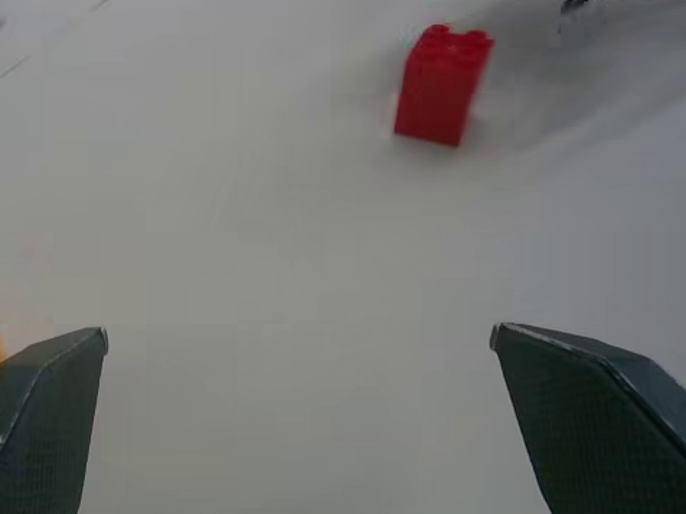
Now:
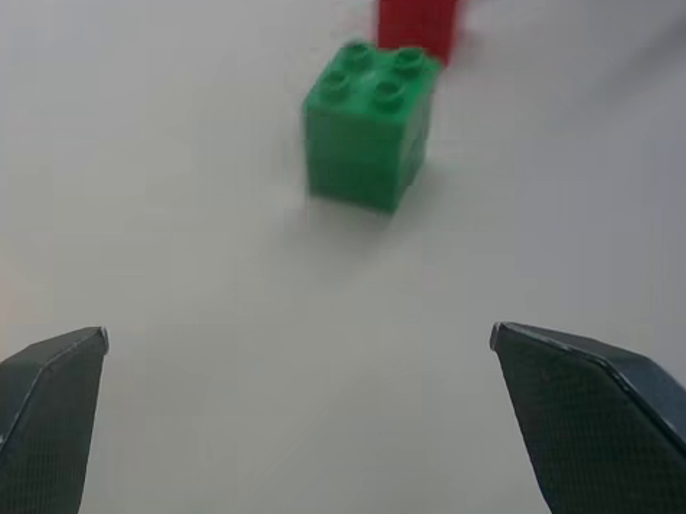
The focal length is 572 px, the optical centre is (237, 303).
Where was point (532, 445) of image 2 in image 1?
on the gripper
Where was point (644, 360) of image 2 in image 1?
on the gripper
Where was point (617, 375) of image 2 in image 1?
on the gripper
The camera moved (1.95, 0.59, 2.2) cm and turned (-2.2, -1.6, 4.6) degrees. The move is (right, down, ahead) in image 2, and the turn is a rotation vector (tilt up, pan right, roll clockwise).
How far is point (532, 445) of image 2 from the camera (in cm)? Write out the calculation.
Match in image 1: it moves with the camera, so can't triangulate
Depth by eye ≈ 8.9 cm
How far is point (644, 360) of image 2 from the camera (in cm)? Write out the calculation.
Match in image 1: it moves with the camera, so can't triangulate
Depth by eye ≈ 7.4 cm
